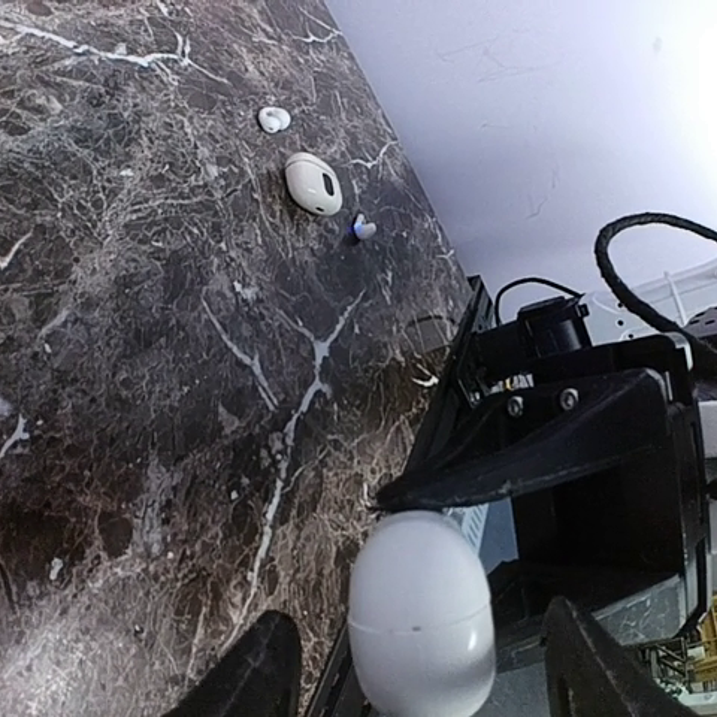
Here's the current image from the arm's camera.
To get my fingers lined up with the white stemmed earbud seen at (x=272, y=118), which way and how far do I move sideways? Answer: Left by 107mm
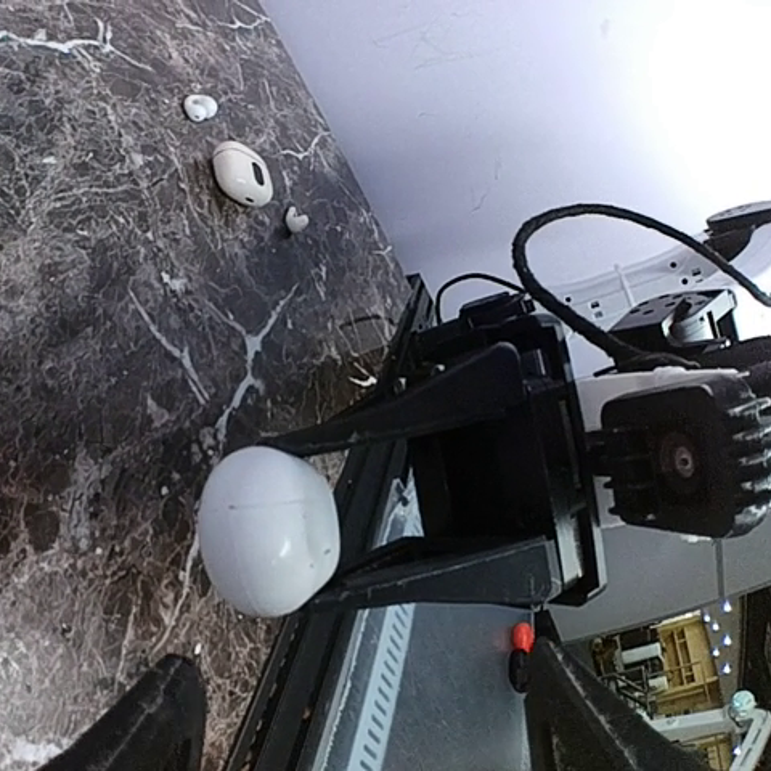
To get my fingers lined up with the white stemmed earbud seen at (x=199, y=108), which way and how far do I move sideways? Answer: Left by 112mm
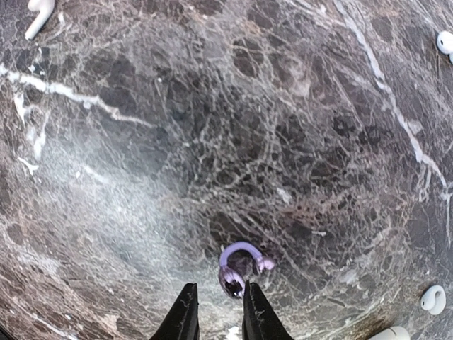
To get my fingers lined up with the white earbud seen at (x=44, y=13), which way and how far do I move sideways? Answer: Left by 100mm
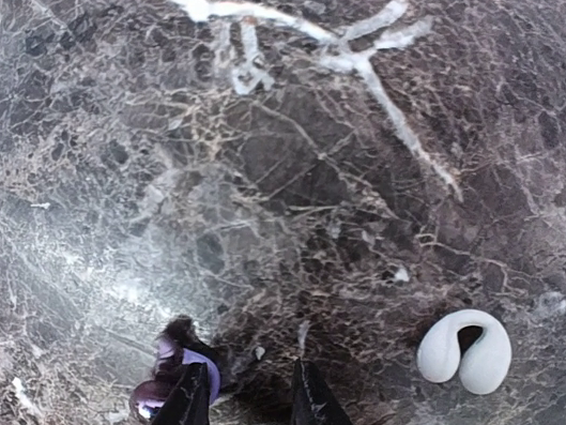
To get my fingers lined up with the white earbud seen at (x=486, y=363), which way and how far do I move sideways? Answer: Right by 64mm
